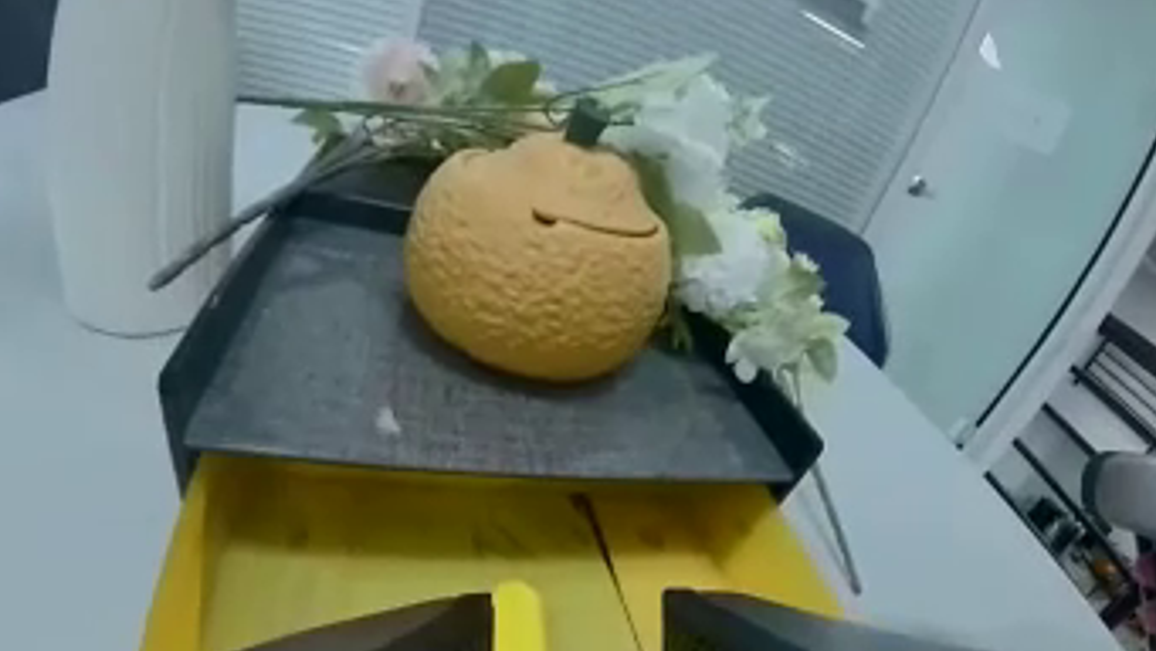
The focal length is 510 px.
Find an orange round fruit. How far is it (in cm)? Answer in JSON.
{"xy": [537, 255], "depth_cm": 14.4}
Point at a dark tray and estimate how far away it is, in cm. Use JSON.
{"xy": [313, 337], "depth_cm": 15.6}
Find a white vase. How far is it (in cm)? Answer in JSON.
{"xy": [140, 93], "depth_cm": 15.3}
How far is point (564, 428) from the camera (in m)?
0.160
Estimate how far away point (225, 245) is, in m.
0.225
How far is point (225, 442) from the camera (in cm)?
11.1
